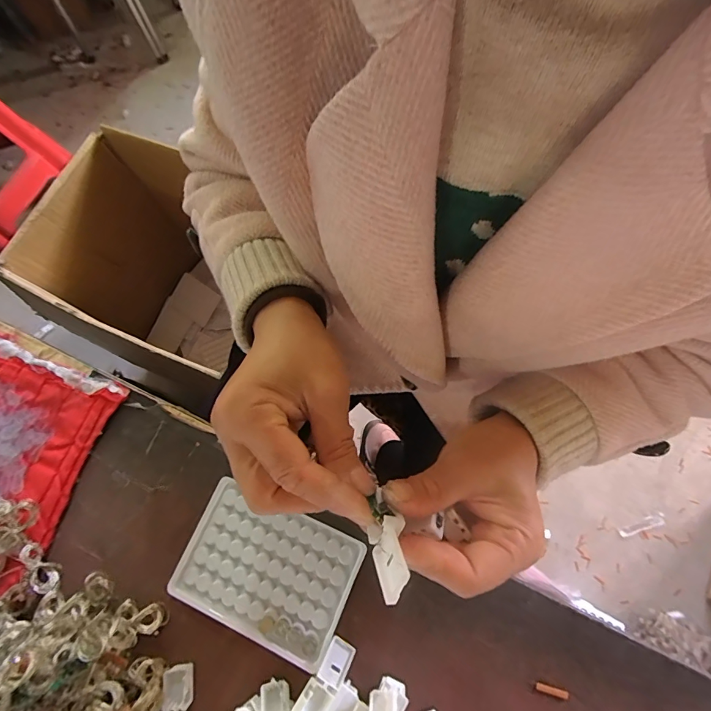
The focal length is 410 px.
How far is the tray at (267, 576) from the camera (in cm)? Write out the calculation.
Endpoints: (192, 535), (343, 610)
True size ≈ 13.1 cm
Size in the image = √((343 − 192)² + (610 − 535)²) = 169 px
Distance = focal length × true size / size in the image = 410 × 13.1 / 169 = 31.8 cm
